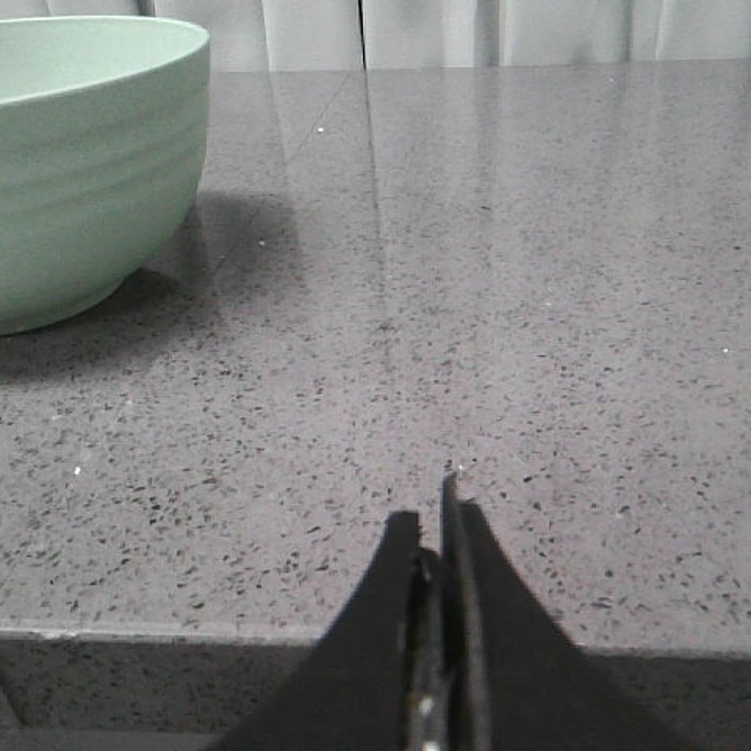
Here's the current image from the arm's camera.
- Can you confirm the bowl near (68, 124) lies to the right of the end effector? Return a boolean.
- false
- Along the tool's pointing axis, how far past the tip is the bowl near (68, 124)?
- Roughly 14.8 cm ahead of the tips.
